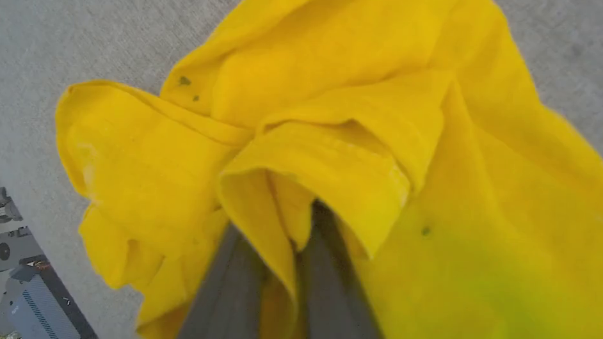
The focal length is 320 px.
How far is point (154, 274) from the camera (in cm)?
11.7
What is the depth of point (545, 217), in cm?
8.7
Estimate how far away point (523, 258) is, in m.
0.086
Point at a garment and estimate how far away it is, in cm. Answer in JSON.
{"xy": [372, 62], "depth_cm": 10.0}
